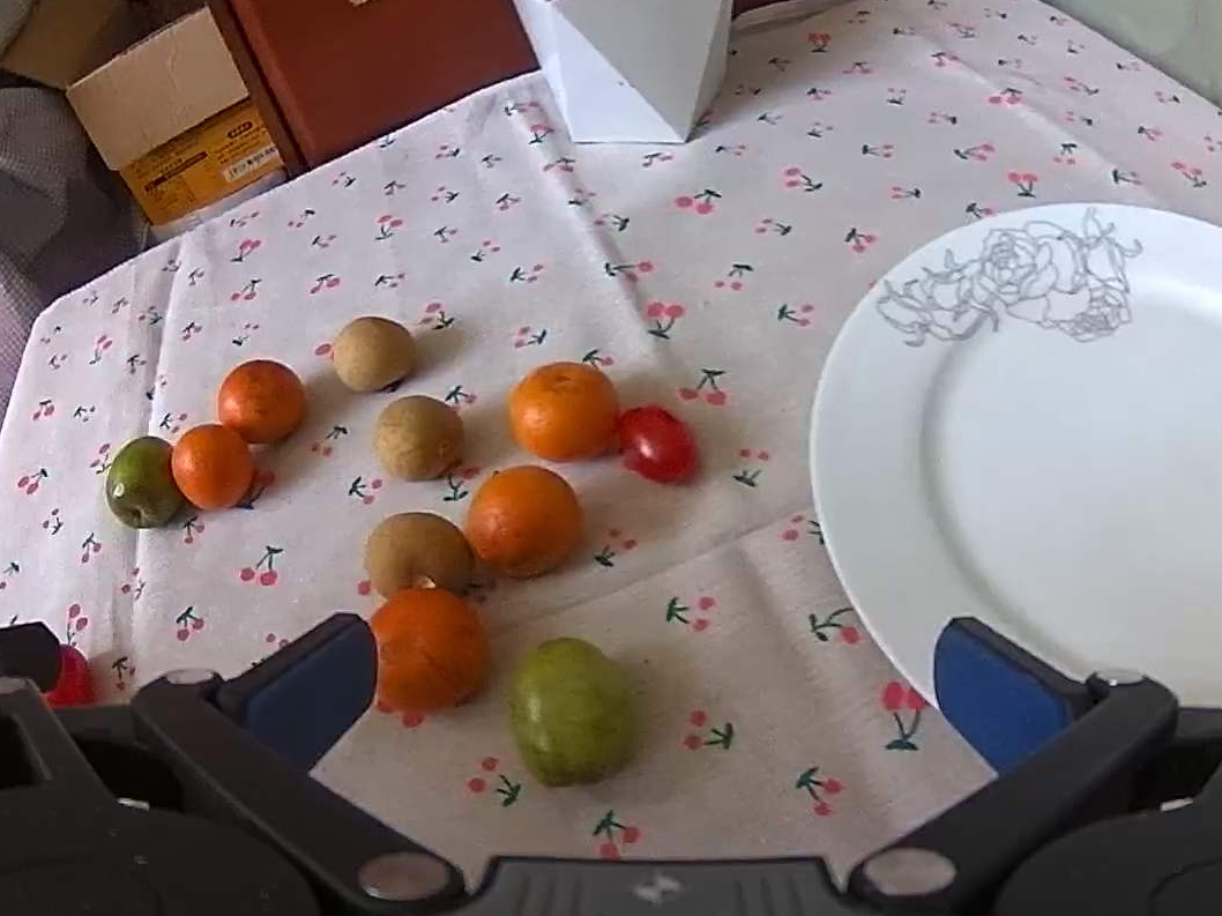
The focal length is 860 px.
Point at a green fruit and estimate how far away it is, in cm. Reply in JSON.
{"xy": [572, 712], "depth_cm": 18.7}
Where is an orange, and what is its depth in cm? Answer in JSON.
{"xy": [429, 647], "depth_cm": 20.1}
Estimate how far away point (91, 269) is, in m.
0.51
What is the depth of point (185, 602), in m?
0.25
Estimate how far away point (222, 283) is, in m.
0.36
